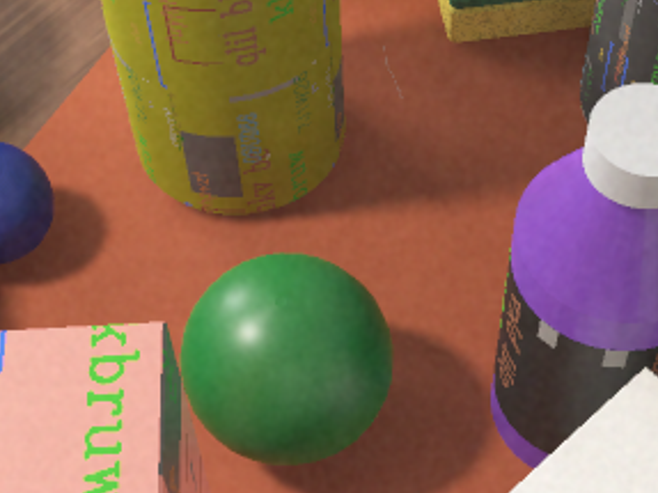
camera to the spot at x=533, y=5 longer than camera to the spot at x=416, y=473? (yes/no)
yes

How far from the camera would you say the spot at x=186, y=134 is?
about 18.0 inches

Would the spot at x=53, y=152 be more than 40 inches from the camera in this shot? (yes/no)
no

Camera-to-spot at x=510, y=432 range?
about 17.0 inches

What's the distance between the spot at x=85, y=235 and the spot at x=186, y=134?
about 2.5 inches

